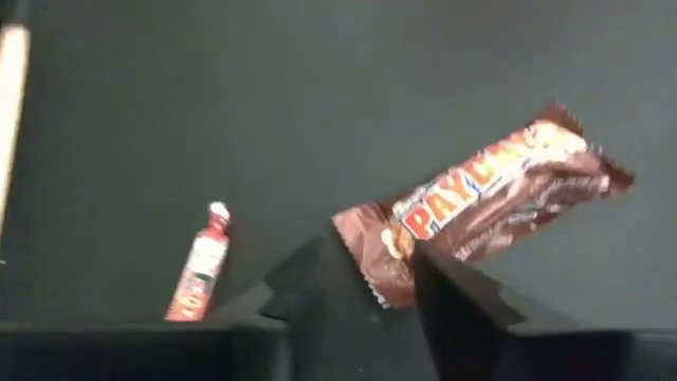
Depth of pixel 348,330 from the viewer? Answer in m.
0.132m
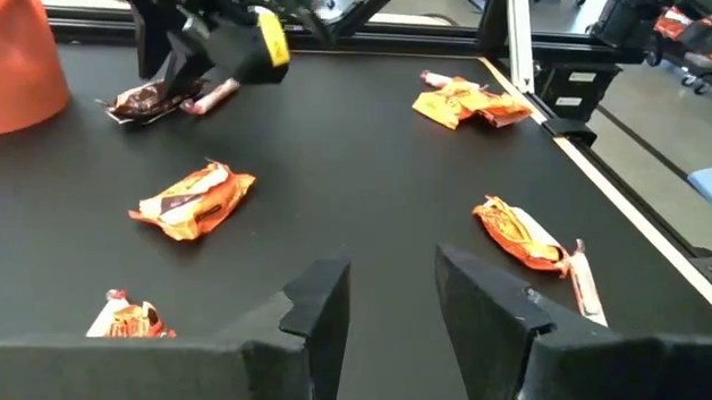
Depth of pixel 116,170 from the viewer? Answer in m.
0.284m
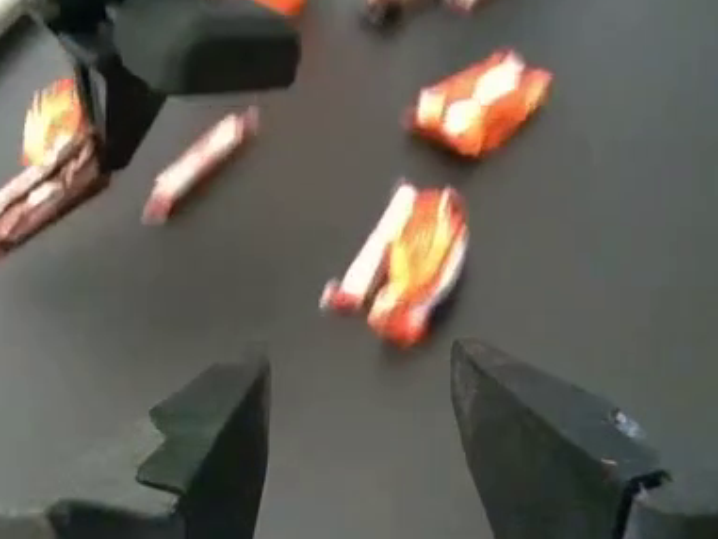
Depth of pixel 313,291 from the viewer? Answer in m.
0.292m
